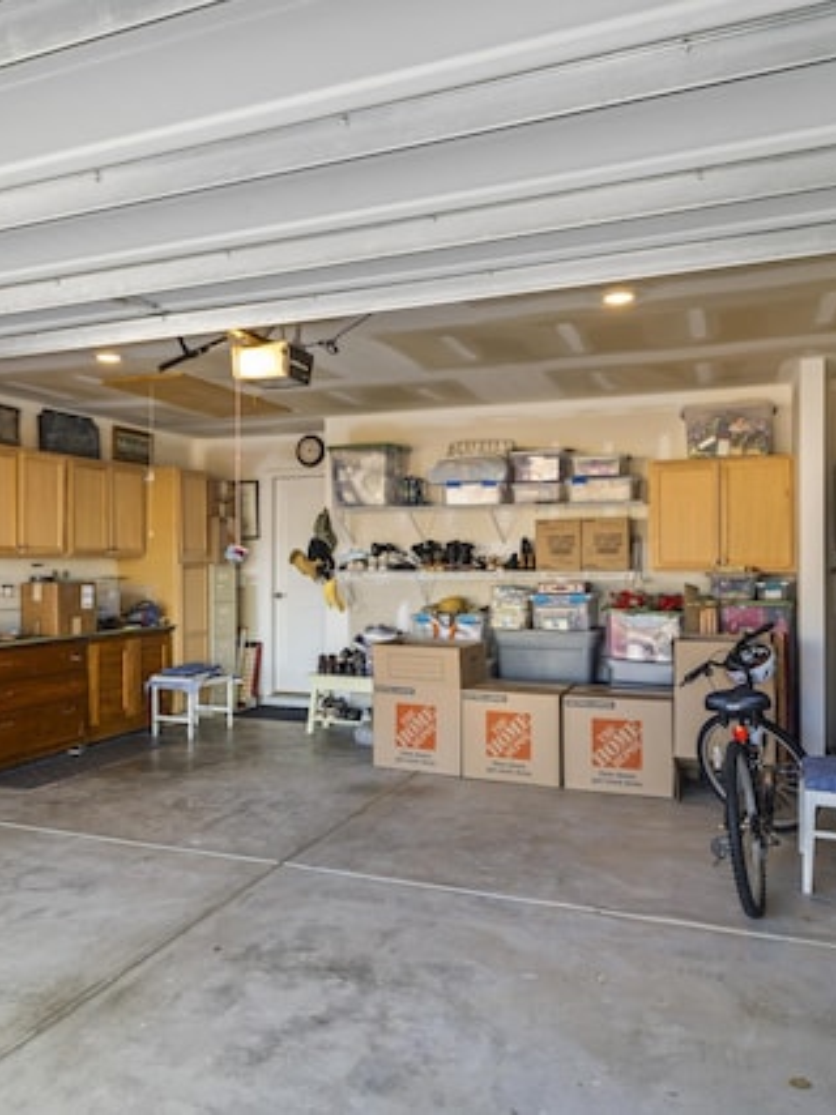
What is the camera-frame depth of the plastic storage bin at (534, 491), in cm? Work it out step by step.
Edge pixels: (510, 493), (564, 493)
Physical span parallel to the image plane ≈ 38.6 cm
Apparent span = 564 - 510 = 54 px
Focal length ≈ 830 px
Depth = focal length * physical span / apparent span = 830 * 38.6 / 54 = 593.3 cm
